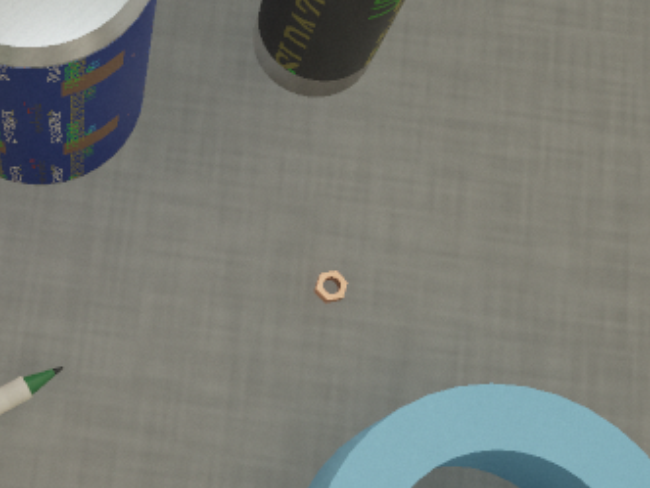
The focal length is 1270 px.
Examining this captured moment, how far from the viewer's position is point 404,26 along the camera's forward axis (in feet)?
1.57

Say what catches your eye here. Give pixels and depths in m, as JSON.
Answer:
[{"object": "can", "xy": [34, 0], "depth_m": 0.337}]

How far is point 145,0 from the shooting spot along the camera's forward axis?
34.7cm

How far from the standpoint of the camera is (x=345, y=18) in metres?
0.40

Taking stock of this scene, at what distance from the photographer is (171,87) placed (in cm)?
45.5

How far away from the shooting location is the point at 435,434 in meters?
0.39

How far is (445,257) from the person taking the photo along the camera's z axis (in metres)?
0.46
